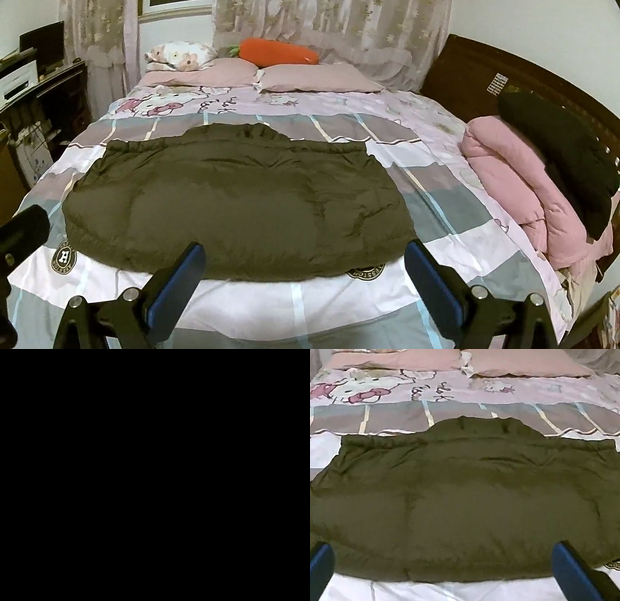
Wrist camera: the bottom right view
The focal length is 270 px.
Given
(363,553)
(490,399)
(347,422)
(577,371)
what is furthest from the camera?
(577,371)

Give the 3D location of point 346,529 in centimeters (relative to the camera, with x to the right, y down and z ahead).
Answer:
(-15.2, 7.2, 31.5)

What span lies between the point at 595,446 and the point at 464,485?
0.980 feet

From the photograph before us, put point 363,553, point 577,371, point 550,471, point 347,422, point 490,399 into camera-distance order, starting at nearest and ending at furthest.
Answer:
point 363,553 < point 550,471 < point 347,422 < point 490,399 < point 577,371

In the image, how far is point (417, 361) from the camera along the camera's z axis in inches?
44.22

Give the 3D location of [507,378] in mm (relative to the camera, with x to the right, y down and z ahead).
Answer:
(196, -424, 1117)

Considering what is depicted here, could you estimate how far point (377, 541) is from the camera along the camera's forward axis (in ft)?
1.04

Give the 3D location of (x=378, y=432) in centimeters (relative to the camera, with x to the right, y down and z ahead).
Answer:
(-23.2, -11.5, 68.1)

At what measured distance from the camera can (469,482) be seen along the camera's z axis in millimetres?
369

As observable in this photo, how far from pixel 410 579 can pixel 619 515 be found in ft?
1.12

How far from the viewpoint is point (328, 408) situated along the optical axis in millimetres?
786

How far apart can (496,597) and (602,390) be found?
1163 millimetres

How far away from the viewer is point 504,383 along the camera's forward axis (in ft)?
3.49

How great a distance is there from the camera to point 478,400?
90.1 cm

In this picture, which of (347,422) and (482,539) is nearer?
(482,539)

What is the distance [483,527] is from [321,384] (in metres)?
1.00

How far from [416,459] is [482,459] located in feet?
0.35

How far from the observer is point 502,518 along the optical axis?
1.130 feet

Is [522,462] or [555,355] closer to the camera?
[522,462]

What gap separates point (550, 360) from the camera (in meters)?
1.23

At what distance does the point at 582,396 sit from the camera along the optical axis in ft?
3.41

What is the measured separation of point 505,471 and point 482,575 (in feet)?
0.52

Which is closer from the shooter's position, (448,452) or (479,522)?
(479,522)
